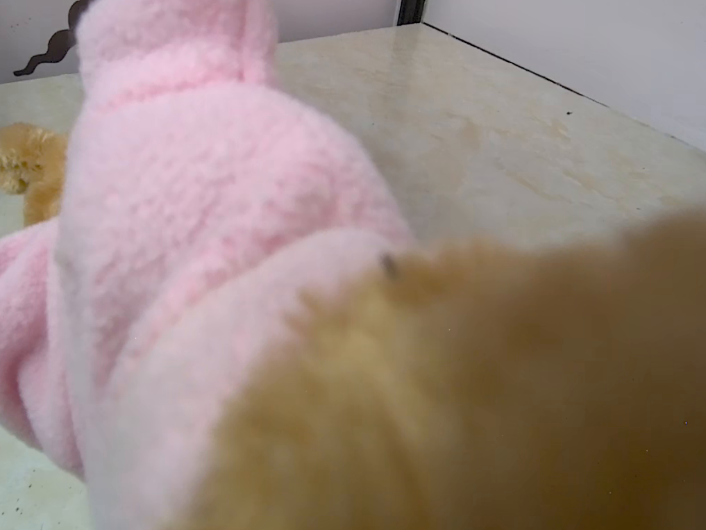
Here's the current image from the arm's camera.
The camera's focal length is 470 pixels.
1. Find the distance between point (568,222) and the camera. No need to be exact.
17 in
2. Need to know the nearer one: point (78,192) or point (9,503).
point (78,192)
3. What's the camera depth reading for point (380,114)? No need to be exact.
21 in
4. Point (540,14) — depth? No need to be exact.
27 in
5. Point (0,362) vs point (44,63): is the first one nearer the camera?
yep
